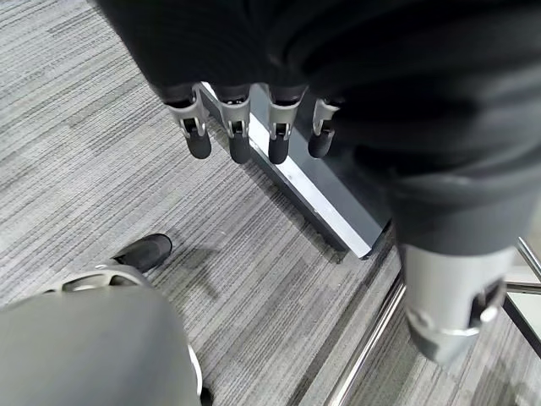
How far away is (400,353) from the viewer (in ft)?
2.667

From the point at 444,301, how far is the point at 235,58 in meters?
0.083

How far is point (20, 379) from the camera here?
82mm

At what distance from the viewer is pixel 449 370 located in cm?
87.9

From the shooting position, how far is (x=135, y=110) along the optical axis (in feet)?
2.032

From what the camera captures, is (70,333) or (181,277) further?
(181,277)

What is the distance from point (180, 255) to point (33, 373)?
0.547 metres

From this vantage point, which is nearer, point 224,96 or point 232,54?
point 232,54

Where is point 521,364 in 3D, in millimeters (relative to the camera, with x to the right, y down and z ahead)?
(982, 578, 1048)

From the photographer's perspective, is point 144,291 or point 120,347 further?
point 144,291

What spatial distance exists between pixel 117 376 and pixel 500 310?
137.5 cm

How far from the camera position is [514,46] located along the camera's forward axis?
0.119 feet

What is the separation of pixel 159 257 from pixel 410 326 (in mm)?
566

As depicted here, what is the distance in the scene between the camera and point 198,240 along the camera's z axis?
632 millimetres

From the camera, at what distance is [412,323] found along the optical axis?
81 mm

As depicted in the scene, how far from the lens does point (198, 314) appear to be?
609 millimetres

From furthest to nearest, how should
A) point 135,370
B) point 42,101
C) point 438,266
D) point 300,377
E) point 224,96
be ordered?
point 300,377, point 42,101, point 224,96, point 135,370, point 438,266

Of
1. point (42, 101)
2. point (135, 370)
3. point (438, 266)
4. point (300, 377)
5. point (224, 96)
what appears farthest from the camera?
point (300, 377)

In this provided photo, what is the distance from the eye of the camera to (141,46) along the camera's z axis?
6.7 cm

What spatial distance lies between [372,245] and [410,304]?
595mm

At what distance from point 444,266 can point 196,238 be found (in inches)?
24.15

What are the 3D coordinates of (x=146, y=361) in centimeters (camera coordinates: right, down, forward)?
(-4.7, 5.3, 9.9)

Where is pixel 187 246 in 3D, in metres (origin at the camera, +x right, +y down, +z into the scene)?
(-0.205, 0.064, 0.621)
